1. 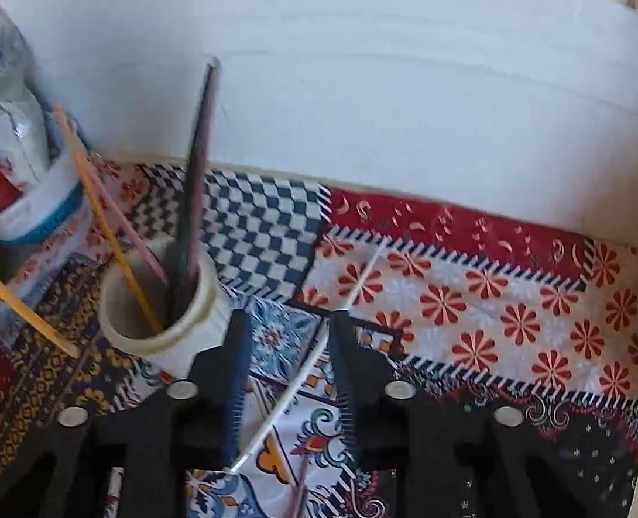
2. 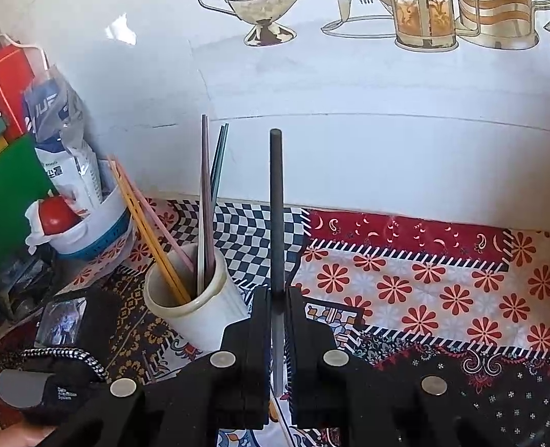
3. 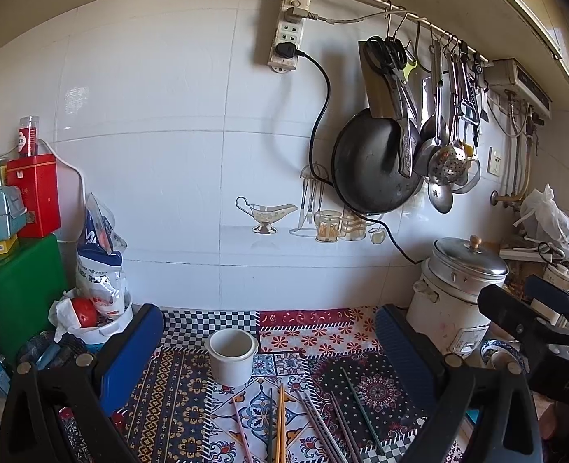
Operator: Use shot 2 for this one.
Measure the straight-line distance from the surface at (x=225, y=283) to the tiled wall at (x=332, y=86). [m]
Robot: 0.214 m
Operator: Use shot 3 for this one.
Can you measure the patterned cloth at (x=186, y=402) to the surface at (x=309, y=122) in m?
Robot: 0.610 m
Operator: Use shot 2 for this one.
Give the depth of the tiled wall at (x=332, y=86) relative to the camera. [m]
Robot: 0.279 m
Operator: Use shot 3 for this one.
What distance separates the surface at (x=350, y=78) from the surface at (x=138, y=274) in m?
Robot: 0.675 m
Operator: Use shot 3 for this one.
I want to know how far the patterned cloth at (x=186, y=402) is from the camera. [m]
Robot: 0.369 m
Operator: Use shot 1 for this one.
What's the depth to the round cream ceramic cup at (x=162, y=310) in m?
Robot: 0.261 m
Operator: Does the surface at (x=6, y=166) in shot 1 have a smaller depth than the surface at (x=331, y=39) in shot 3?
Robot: yes
